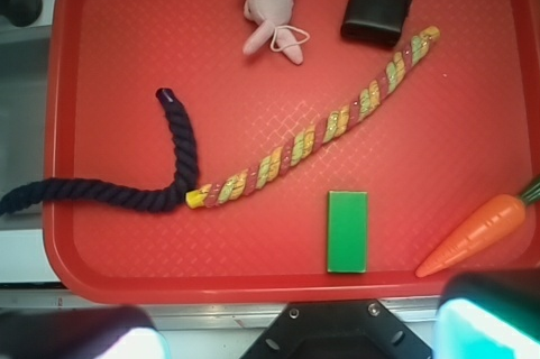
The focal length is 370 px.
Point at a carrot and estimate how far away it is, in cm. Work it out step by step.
Location: (483, 229)
Opposite edges: (475, 210), (496, 243)
Size in the image = √((496 - 475)² + (243 - 210)²) = 39 px
Actual size ≈ 2.8 cm
Distance = focal length · actual size / size in the image = 370 · 2.8 / 39 = 26.6 cm
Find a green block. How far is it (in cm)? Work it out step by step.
Location: (348, 231)
Opposite edges: (347, 191), (347, 273)
Size in the image = 273 - 191 = 82 px
Actual size ≈ 6.2 cm
Distance = focal length · actual size / size in the image = 370 · 6.2 / 82 = 28.0 cm
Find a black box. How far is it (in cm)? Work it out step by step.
Location: (376, 14)
Opposite edges: (346, 7), (404, 22)
Size in the image = √((404 - 346)² + (22 - 7)²) = 60 px
Actual size ≈ 4.8 cm
Distance = focal length · actual size / size in the image = 370 · 4.8 / 60 = 29.6 cm
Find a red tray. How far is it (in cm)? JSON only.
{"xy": [76, 57], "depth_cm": 30.1}
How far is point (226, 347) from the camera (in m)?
0.286
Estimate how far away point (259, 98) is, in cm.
30.2
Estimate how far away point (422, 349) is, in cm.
26.3
